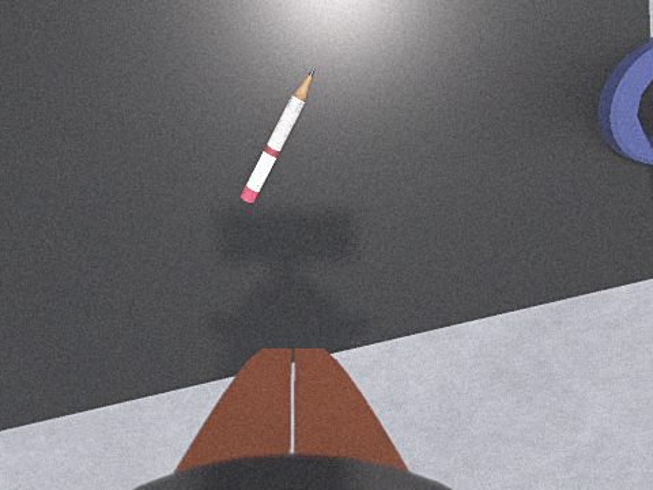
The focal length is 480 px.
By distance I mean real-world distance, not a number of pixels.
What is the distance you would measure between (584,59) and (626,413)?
1.187 meters

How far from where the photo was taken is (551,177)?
396 mm

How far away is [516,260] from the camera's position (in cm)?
42.3

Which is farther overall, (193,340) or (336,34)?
(193,340)

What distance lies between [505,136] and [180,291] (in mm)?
303

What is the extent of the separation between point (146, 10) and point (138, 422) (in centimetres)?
116.3

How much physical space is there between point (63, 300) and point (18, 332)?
0.200ft

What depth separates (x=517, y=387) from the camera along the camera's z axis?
121.5 cm

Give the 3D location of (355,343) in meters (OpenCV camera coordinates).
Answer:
(0.027, 0.092, 0.452)

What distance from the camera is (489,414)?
4.087 ft

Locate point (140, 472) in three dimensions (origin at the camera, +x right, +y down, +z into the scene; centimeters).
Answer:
(-51.3, 62.9, 131.2)

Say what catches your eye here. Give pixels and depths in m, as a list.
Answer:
- marker [276, 140]: 0.371 m

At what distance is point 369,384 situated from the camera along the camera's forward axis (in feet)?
3.966

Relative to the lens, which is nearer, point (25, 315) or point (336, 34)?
point (336, 34)

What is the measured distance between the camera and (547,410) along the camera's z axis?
1.242 meters

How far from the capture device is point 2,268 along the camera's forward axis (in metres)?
0.420

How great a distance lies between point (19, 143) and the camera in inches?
14.95

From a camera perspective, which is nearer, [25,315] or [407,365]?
[25,315]
